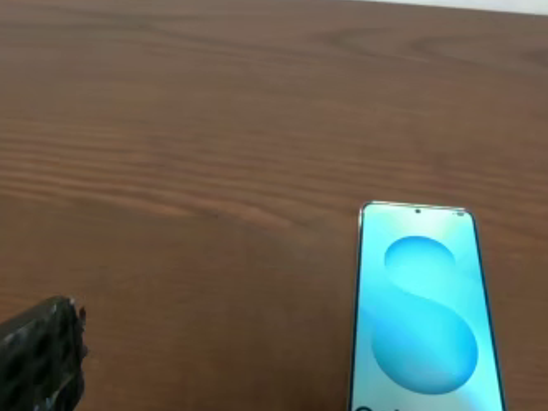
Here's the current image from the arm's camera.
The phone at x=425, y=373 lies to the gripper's right.
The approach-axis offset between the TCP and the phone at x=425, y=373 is 103 mm.
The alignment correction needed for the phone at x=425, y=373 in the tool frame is 45 mm right and 132 mm down.
